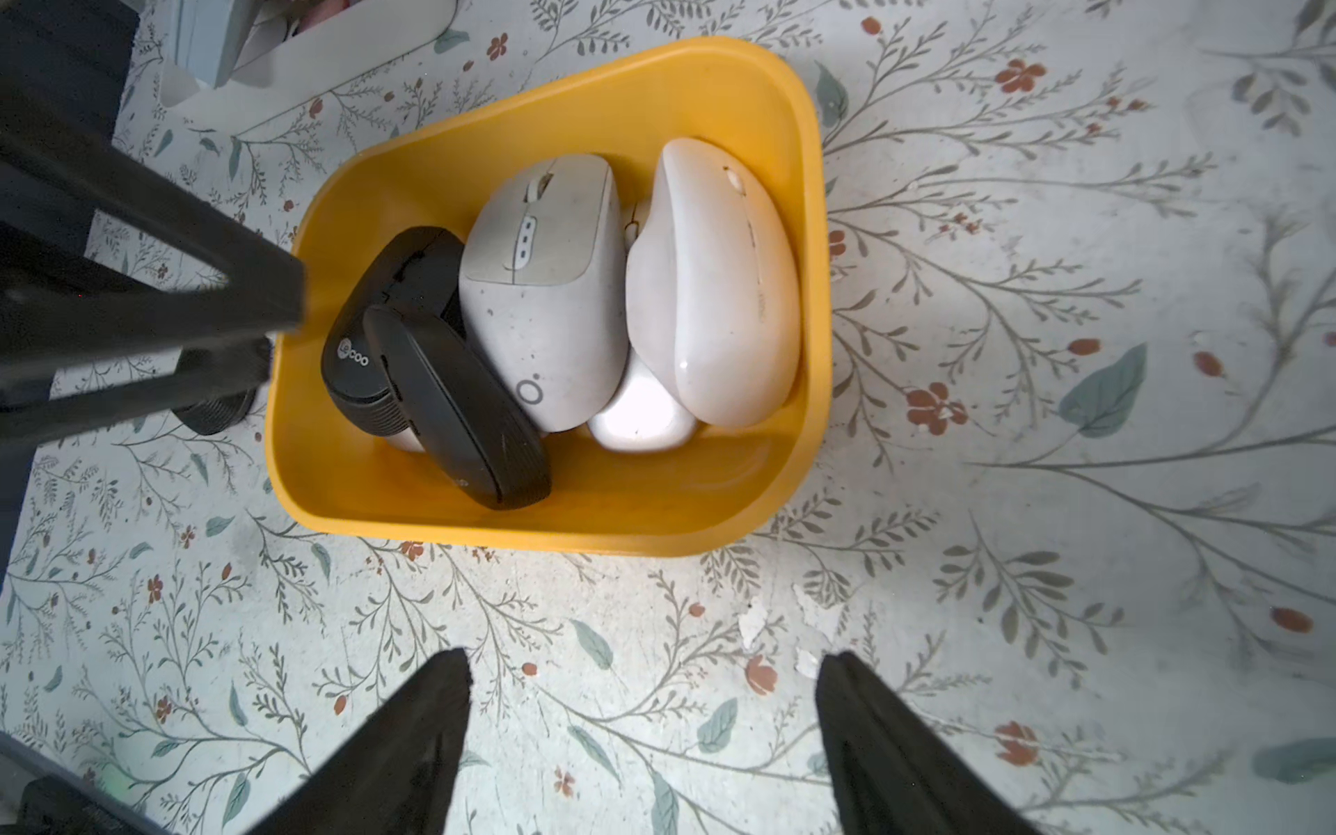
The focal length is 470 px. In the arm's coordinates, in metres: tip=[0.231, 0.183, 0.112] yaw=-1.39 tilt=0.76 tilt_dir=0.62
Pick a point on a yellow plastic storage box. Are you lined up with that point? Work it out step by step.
Yellow plastic storage box: at (707, 482)
Where the gripper would land if lowered vertically: (747, 597)
Error right in the picture ≈ -0.014 m
Error up in the picture ≈ 0.043 m
Picture right, in the arm's axes = (cos(yaw), sin(yaw)) = (cos(-1.39), sin(-1.39)) = (0.180, -0.984)
Picture up, in the arm's axes = (-sin(yaw), cos(yaw)) = (0.984, 0.180)
Move = error right * picture right + error up * picture up = -0.014 * (0.180, -0.984) + 0.043 * (0.984, 0.180) = (0.040, 0.022) m
Goal = tip + move = (0.231, 0.183) + (0.040, 0.022) = (0.271, 0.205) m
Length of the move = sqrt(0.040^2 + 0.022^2) = 0.046 m
Lined up (within 0.02 m)? 0.046 >= 0.02, so no
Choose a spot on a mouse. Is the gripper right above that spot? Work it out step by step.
Mouse: at (545, 248)
Where the gripper would land if lowered vertically: (747, 597)
Error right in the picture ≈ -0.059 m
Error up in the picture ≈ 0.122 m
Picture right, in the arm's axes = (cos(yaw), sin(yaw)) = (cos(-1.39), sin(-1.39)) = (0.180, -0.984)
Picture up, in the arm's axes = (-sin(yaw), cos(yaw)) = (0.984, 0.180)
Move = error right * picture right + error up * picture up = -0.059 * (0.180, -0.984) + 0.122 * (0.984, 0.180) = (0.109, 0.080) m
Goal = tip + move = (0.231, 0.183) + (0.109, 0.080) = (0.340, 0.263) m
Length of the move = sqrt(0.109^2 + 0.080^2) = 0.135 m
Lined up (within 0.02 m)? 0.135 >= 0.02, so no
